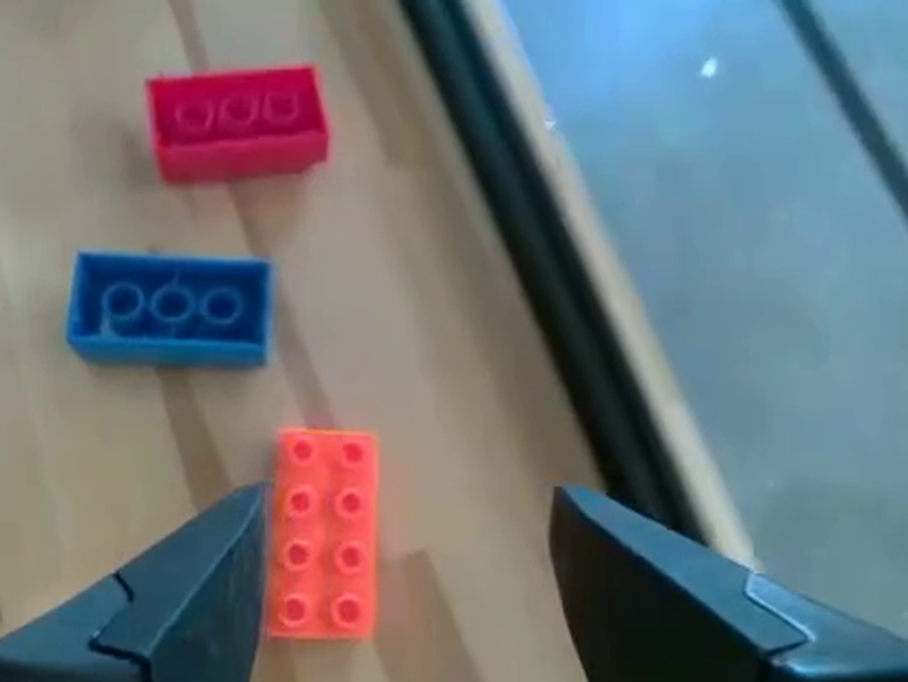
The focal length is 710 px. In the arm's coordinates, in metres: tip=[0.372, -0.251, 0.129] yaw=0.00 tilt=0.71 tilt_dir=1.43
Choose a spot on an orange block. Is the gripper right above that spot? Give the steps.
Orange block: pixel (320, 583)
Going straight down, the gripper lands at: (340, 575)
Gap right in the picture ≈ -0.006 m
Gap up in the picture ≈ -0.003 m
Picture right, in the arm's axes = (cos(yaw), sin(yaw)) = (cos(0.00), sin(0.00)) = (1.000, 0.000)
Picture up, in the arm's axes = (-sin(yaw), cos(yaw)) = (0.000, 1.000)
Move = gap right × picture right + gap up × picture up = -0.006 × (1.000, 0.000) + (-0.003) × (0.000, 1.000) = (-0.006, -0.003) m
Goal = tip + move = (0.372, -0.251) + (-0.006, -0.003) = (0.366, -0.254) m
Length of the move = √((-0.006)² + (-0.003)²) = 0.007 m
Lined up (within 0.02 m)? 0.007 < 0.02, so yes
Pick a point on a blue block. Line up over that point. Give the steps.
Blue block: pixel (166, 307)
Going straight down, the gripper lands at: (340, 575)
Gap right in the picture ≈ -0.060 m
Gap up in the picture ≈ 0.087 m
Picture right, in the arm's axes = (cos(yaw), sin(yaw)) = (cos(0.00), sin(0.00)) = (1.000, 0.000)
Picture up, in the arm's axes = (-sin(yaw), cos(yaw)) = (0.000, 1.000)
Move = gap right × picture right + gap up × picture up = -0.060 × (1.000, 0.000) + 0.087 × (0.000, 1.000) = (-0.060, 0.087) m
Goal = tip + move = (0.372, -0.251) + (-0.060, 0.087) = (0.312, -0.164) m
Length of the move = √((-0.060)² + 0.087²) = 0.106 m
Lined up already (within 0.02 m)? 0.106 ≥ 0.02, so no
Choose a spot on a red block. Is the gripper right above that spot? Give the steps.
Red block: pixel (237, 120)
Going straight down, the gripper lands at: (340, 575)
Gap right in the picture ≈ -0.041 m
Gap up in the picture ≈ 0.164 m
Picture right, in the arm's axes = (cos(yaw), sin(yaw)) = (cos(0.00), sin(0.00)) = (1.000, 0.000)
Picture up, in the arm's axes = (-sin(yaw), cos(yaw)) = (0.000, 1.000)
Move = gap right × picture right + gap up × picture up = -0.041 × (1.000, 0.000) + 0.164 × (0.000, 1.000) = (-0.041, 0.164) m
Goal = tip + move = (0.372, -0.251) + (-0.041, 0.164) = (0.331, -0.087) m
Length of the move = √((-0.041)² + 0.164²) = 0.169 m
Lined up (within 0.02 m)? 0.169 ≥ 0.02, so no
